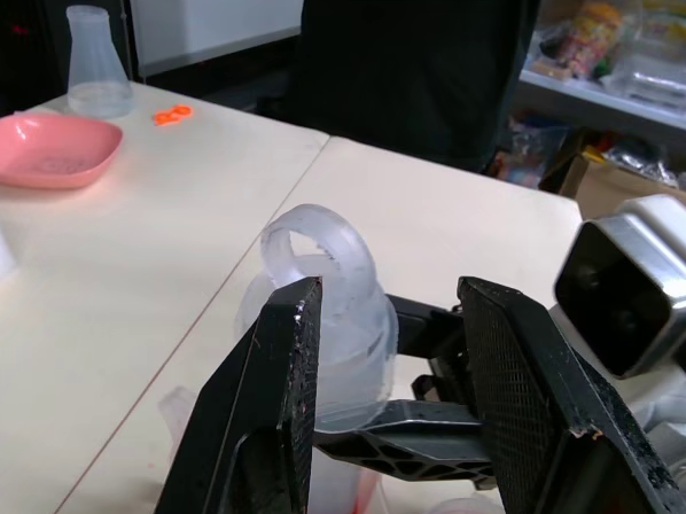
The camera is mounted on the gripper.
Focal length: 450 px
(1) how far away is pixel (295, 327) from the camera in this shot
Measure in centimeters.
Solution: 7.5
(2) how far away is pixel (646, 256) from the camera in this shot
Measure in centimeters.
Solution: 12.2
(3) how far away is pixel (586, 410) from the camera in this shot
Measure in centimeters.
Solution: 6.2
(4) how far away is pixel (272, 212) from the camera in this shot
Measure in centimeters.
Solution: 52.2
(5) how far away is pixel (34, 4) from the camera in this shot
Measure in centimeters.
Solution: 89.6
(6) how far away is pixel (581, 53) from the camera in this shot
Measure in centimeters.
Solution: 140.9
